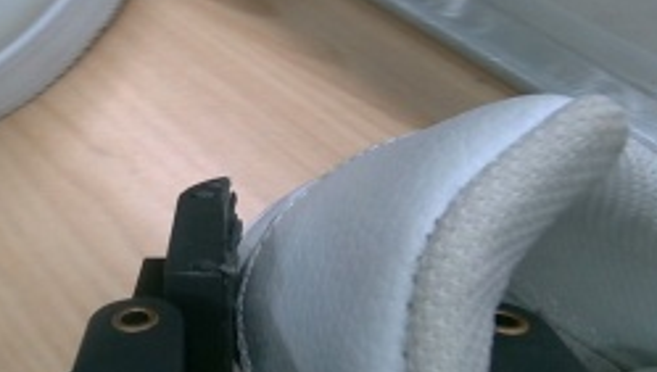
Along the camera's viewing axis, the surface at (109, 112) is 218 mm out.
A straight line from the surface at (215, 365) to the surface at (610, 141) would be 64 mm long.
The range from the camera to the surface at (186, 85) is 227 mm.
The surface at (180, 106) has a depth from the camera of 223 mm.
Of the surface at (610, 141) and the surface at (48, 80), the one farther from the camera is the surface at (48, 80).
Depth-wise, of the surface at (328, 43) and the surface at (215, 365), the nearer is the surface at (215, 365).
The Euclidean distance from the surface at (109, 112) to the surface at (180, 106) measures 29 mm.
